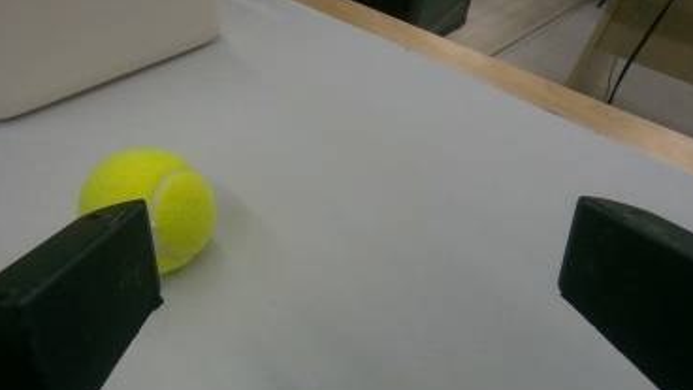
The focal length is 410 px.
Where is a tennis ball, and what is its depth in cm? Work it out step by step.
Location: (147, 174)
Edge pixels: (100, 164), (205, 240)
Size in pixels = √((205 − 100)² + (240 − 164)²) = 130 px
Real size ≈ 6.2 cm
Depth = focal length × real size ÷ size in pixels = 410 × 6.2 ÷ 130 = 19.6 cm
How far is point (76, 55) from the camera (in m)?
0.316
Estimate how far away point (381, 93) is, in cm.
37.0
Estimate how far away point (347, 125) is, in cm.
33.4
